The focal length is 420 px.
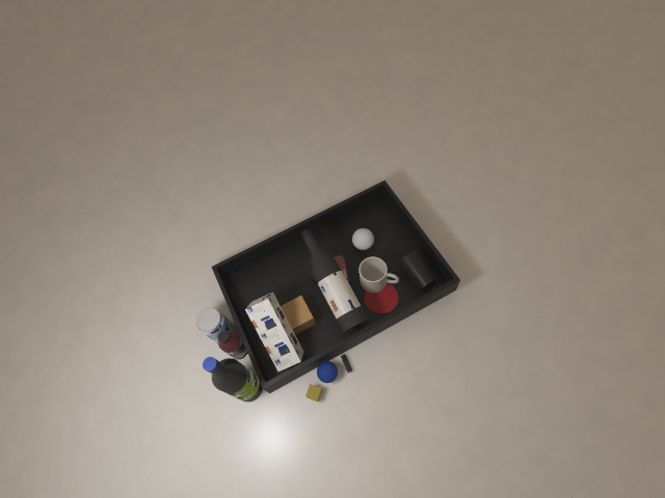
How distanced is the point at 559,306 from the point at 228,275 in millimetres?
971

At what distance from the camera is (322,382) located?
1.124 metres

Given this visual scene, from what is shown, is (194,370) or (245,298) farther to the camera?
(245,298)

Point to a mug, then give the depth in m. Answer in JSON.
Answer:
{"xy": [374, 273], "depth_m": 1.245}

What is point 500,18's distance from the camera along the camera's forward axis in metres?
1.733

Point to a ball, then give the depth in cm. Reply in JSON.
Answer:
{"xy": [363, 239], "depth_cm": 124.1}

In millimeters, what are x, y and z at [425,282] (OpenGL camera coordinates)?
(259, -94, -1157)

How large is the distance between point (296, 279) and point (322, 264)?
0.173 metres

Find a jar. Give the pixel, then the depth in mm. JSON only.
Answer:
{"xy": [213, 323], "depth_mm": 1087}

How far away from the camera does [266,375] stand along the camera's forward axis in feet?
3.755

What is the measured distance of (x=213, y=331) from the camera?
1.094 m

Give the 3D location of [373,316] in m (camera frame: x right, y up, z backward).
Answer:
(0.118, -0.195, -1.191)

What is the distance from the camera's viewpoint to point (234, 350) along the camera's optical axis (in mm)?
1100

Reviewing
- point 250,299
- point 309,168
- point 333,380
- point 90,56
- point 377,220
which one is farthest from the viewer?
point 90,56

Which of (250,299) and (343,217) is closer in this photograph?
(250,299)

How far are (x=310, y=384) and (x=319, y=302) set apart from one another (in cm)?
24.1

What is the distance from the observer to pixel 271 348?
42.48 inches

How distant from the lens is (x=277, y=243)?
1.291 metres

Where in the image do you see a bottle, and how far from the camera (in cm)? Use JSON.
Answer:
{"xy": [234, 379], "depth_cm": 94.7}

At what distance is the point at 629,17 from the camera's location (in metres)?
1.656

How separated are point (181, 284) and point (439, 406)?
0.839 meters
